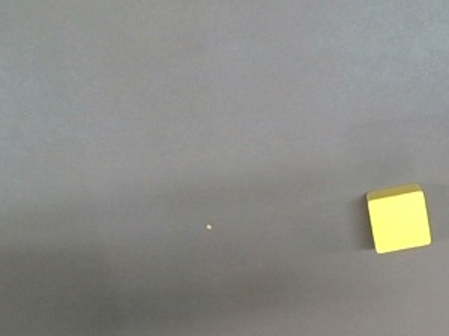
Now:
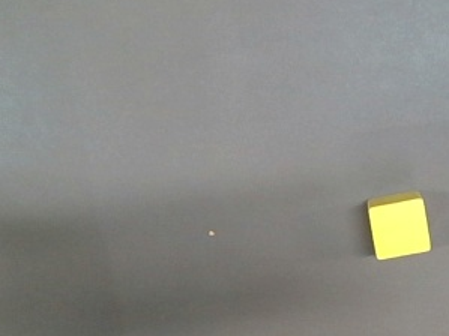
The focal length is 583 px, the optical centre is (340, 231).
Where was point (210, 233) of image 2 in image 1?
[208, 226]
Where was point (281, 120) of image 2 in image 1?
[279, 112]
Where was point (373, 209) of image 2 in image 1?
[372, 201]
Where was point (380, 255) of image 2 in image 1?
[380, 249]
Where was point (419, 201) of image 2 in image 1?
[419, 194]
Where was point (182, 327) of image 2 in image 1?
[180, 322]
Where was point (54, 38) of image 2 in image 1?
[49, 29]
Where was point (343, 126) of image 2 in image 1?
[342, 118]
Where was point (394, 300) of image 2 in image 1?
[394, 294]
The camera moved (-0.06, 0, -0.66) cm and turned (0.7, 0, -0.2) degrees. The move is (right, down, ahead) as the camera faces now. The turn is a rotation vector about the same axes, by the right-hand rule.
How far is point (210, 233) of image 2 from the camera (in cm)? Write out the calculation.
Match in image 1: (208, 226)
Lens distortion: small
With the camera's turn undone = (208, 226) rotated by (-0.7, 0, 0.2) degrees = (208, 233)
Disparity in x = 208 - 210 = -2 px, too small to triangulate
Estimated depth ≈ 58.1 cm
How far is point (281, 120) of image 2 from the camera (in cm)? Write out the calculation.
Match in image 1: (279, 112)
Lens distortion: small
With the camera's turn undone = (279, 112) rotated by (-0.7, 0, 0.2) degrees = (280, 119)
Disparity in x = 280 - 281 = -1 px, too small to triangulate
Estimated depth ≈ 55.4 cm
